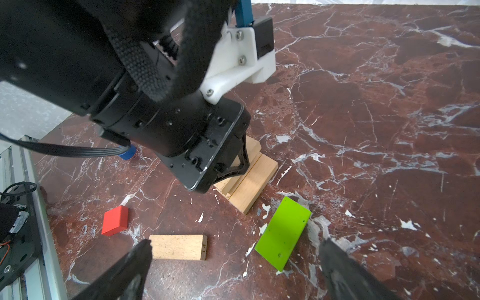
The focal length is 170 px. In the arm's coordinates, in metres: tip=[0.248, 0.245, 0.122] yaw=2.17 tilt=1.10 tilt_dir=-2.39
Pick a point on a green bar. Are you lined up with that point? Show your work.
Green bar: pixel (275, 245)
Spot straight below the gripper: (260, 261)
Gap right in the image ~ 0.020 m
Gap up in the image ~ 0.011 m
Image right, in the arm's axes = (cos(yaw), sin(yaw)) = (cos(2.17), sin(2.17)) = (-0.564, 0.826)
Image up, in the arm's axes = (-sin(yaw), cos(yaw)) = (-0.826, -0.564)
Move = gap right * image right + gap up * image up = 0.020 * (-0.564, 0.826) + 0.011 * (-0.826, -0.564) = (-0.020, 0.010) m
New position = tip + move = (0.248, 0.245) + (-0.020, 0.010) = (0.228, 0.255) m
Distance to move = sqrt((-0.020)**2 + 0.010**2) = 0.022 m
Lined up (within 0.02 m)? 0.022 >= 0.02, so no
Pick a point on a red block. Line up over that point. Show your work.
Red block: pixel (115, 217)
Spot straight below the gripper: (260, 261)
Gap right in the image ~ -0.203 m
Gap up in the image ~ 0.055 m
Image right, in the arm's axes = (cos(yaw), sin(yaw)) = (cos(2.17), sin(2.17)) = (-0.564, 0.826)
Image up, in the arm's axes = (-sin(yaw), cos(yaw)) = (-0.826, -0.564)
Move = gap right * image right + gap up * image up = -0.203 * (-0.564, 0.826) + 0.055 * (-0.826, -0.564) = (0.069, -0.199) m
New position = tip + move = (0.248, 0.245) + (0.069, -0.199) = (0.317, 0.046) m
Distance to move = sqrt(0.069**2 + (-0.199)**2) = 0.211 m
Lined up before moving (within 0.02 m)? 0.211 >= 0.02, so no
